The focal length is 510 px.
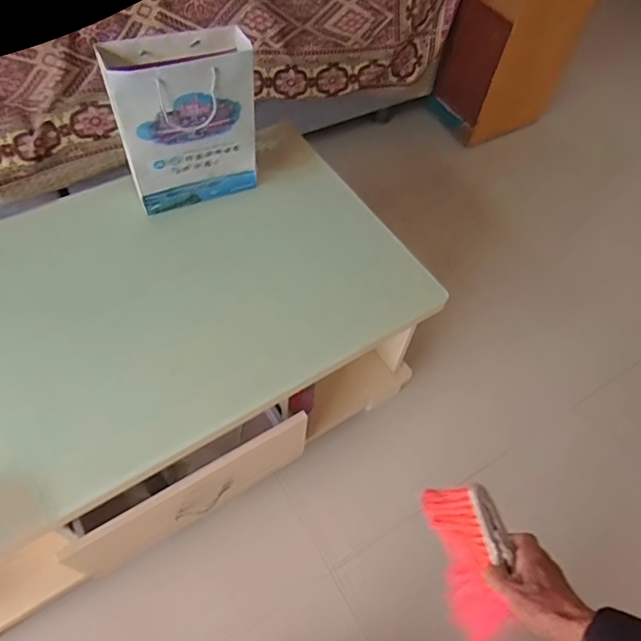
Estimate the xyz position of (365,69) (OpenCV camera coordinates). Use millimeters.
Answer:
(147, -823, 1685)

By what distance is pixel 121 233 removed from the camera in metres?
1.116

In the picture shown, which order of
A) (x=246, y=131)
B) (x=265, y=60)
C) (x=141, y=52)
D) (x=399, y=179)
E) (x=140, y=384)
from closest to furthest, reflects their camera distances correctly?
1. (x=141, y=52)
2. (x=246, y=131)
3. (x=140, y=384)
4. (x=265, y=60)
5. (x=399, y=179)

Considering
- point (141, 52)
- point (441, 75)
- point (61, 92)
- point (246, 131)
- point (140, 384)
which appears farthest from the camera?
point (441, 75)

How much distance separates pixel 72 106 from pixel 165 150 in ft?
1.603

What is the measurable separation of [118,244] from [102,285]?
94 mm

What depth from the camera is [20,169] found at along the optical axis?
1271 mm

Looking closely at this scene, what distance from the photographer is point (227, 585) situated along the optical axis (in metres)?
1.227

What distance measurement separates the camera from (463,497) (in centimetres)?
62.9

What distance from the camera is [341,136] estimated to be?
2.095 m

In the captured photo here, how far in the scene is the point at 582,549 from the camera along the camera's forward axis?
104.0 cm

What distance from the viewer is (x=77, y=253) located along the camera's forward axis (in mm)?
1075

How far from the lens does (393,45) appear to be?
1665mm

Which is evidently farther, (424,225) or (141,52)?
(424,225)

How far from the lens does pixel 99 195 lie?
1092mm

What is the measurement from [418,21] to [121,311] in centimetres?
129.8

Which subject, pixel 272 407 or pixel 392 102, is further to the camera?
pixel 392 102

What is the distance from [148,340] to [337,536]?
2.026 feet

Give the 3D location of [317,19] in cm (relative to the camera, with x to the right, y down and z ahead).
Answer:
(-1.0, -90.8, 155.2)

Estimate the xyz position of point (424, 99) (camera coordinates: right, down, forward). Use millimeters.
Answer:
(399, -854, 1985)

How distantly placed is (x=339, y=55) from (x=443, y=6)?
1.164 ft

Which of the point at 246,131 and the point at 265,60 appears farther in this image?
the point at 265,60

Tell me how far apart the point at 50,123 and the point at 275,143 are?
557mm
